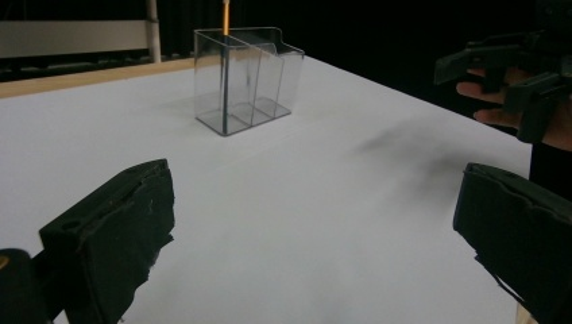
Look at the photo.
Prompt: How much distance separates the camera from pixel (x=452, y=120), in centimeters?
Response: roughly 51.5 centimeters

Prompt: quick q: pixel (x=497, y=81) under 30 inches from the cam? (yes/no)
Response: yes

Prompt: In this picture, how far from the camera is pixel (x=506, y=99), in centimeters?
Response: roughly 23.3 centimeters

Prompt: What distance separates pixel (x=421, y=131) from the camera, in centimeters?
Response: roughly 45.3 centimeters

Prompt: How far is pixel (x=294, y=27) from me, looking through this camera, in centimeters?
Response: roughly 124.9 centimeters

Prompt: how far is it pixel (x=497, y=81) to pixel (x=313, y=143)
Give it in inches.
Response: roughly 8.2 inches

